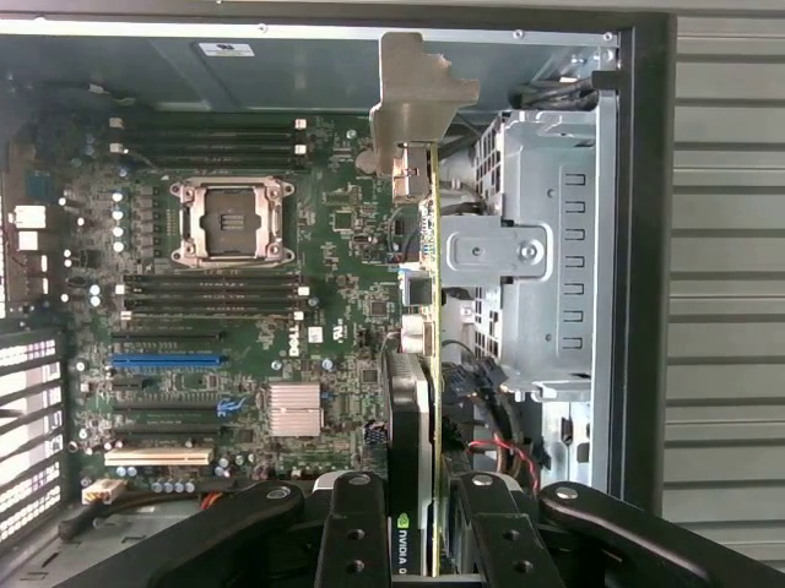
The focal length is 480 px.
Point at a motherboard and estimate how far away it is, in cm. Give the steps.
Location: (222, 254)
Opposite edges: (218, 115), (218, 478)
Size in the image = 478 − 115 = 363 px
True size ≈ 30.4 cm
Depth = focal length × true size / size in the image = 480 × 30.4 / 363 = 40.2 cm
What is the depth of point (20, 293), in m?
0.38
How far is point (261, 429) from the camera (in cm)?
41.3
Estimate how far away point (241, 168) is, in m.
0.40
